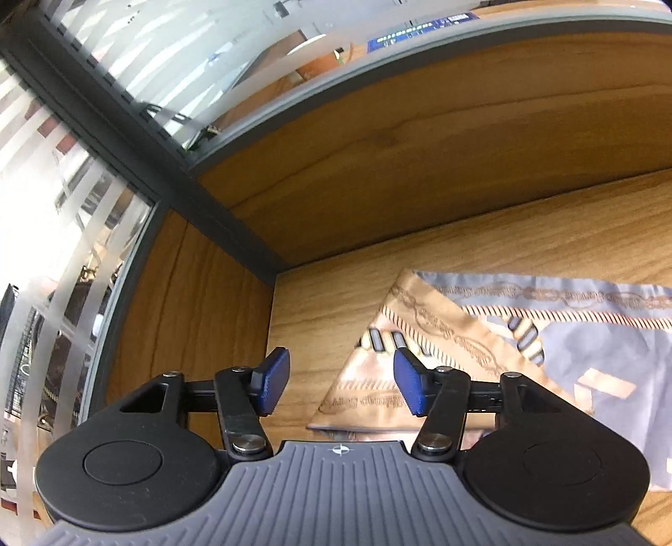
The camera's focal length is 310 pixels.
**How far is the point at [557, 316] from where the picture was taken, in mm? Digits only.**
163

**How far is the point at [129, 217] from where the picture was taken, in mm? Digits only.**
174

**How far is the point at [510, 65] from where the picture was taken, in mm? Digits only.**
125

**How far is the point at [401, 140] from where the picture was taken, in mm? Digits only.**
176

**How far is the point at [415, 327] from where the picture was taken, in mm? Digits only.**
205

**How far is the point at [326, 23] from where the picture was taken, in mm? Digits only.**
122

